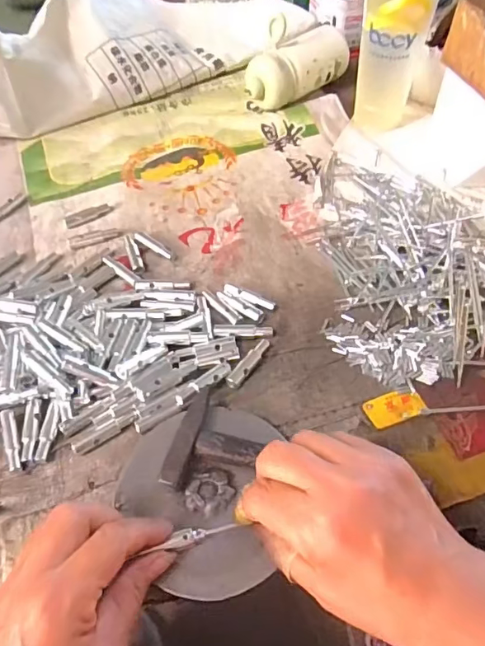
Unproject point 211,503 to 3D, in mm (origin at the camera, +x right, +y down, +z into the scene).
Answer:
(-21, 121, 320)

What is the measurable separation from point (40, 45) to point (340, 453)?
24.27 inches

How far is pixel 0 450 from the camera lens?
1.191 ft

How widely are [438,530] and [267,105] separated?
546 millimetres

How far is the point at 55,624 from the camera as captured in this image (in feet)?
0.752

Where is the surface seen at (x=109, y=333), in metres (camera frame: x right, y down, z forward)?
(-0.112, 0.009, 0.403)

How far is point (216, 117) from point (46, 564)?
0.561m

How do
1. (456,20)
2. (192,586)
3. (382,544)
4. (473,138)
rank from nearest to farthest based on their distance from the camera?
(382,544) < (192,586) < (456,20) < (473,138)

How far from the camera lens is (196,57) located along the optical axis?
677 millimetres

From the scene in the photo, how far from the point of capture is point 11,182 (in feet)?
1.875

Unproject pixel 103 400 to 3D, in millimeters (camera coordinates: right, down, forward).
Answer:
(-110, 61, 379)

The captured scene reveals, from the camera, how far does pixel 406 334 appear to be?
0.413 meters

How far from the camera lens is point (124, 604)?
0.268m

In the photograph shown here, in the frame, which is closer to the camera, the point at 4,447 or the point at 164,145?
the point at 4,447

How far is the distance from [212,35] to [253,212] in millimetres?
376

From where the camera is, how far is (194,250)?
1.612 ft

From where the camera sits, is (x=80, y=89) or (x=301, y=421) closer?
(x=301, y=421)

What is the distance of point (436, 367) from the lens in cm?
38.9

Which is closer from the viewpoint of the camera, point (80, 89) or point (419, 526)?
point (419, 526)

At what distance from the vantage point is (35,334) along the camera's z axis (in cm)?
39.7

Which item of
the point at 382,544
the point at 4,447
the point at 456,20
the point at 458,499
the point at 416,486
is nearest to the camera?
the point at 382,544

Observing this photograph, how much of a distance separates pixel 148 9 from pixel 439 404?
0.708 metres

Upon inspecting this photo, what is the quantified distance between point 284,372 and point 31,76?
1.631 ft
